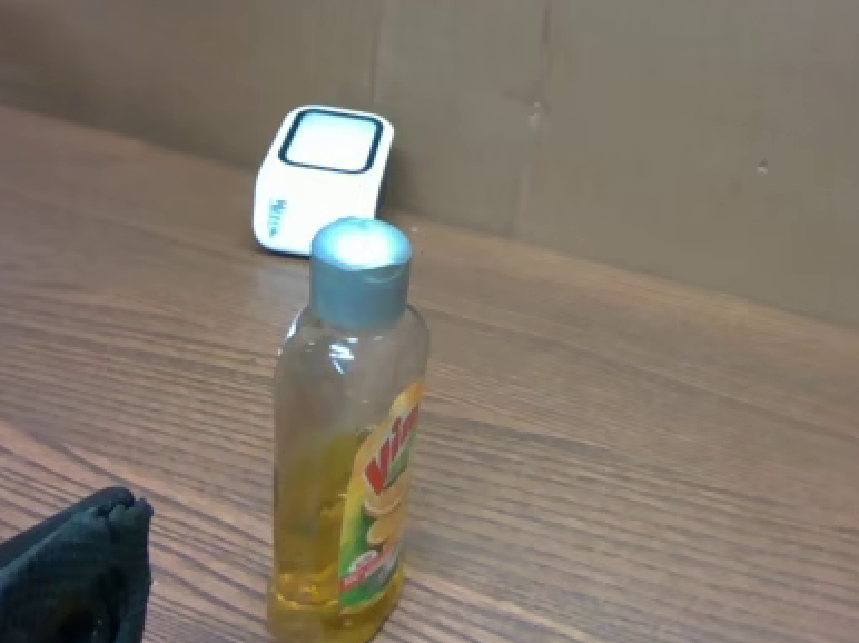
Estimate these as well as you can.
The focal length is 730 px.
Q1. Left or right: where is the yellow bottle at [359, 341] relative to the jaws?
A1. left

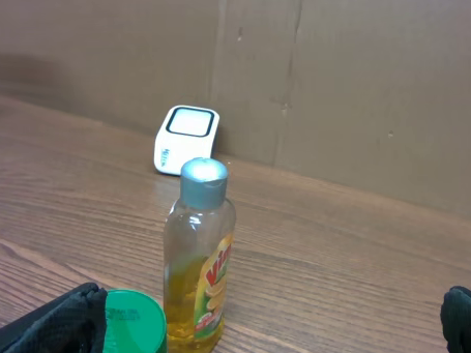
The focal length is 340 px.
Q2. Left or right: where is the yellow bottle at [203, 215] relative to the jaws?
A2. left

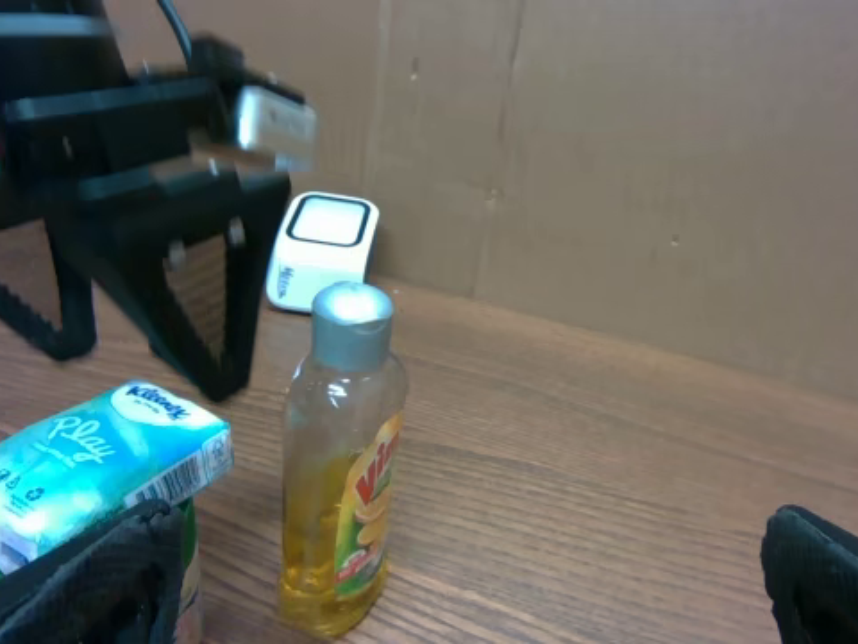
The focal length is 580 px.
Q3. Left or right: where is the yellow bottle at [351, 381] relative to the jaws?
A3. left

